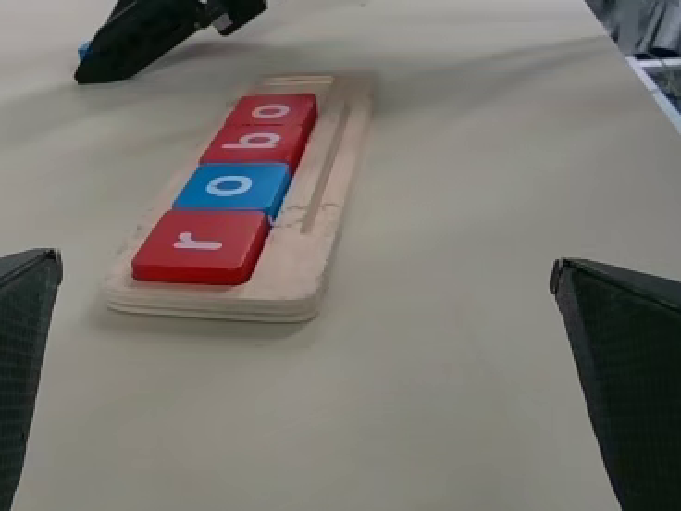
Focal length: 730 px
please estimate depth for pixel (x=591, y=367)
Roughly is fine. Reply in plain English.
=> Estimated at 4 in.
Out of pixel (x=80, y=343) and pixel (x=393, y=184), which is closer in? Reply in plain English.
=> pixel (x=80, y=343)
How far into the scene is pixel (x=487, y=121), counting from the camera? Roughly is fine. Reply in plain English.
=> Estimated at 11 in.
Please compare pixel (x=148, y=130) and pixel (x=261, y=174) and say which is nearer to the camera. Reply in plain English.
=> I'd say pixel (x=261, y=174).
how far apart pixel (x=284, y=123) and pixel (x=487, y=121)
Roughly is fine. Reply in plain English.
=> Estimated: 3 in.
Find the real distance, not the image one, between pixel (x=393, y=184) and pixel (x=80, y=343). Roughly is fine. Reply in plain English.
=> roughly 4 in
What distance is pixel (x=284, y=123) from the camera at? Roughly is fine. Reply in plain English.
=> Roughly 10 in.
So how far is pixel (x=148, y=130) from pixel (x=591, y=367)? Roughly is fine. Reply in plain English.
=> About 9 in, straight-line.
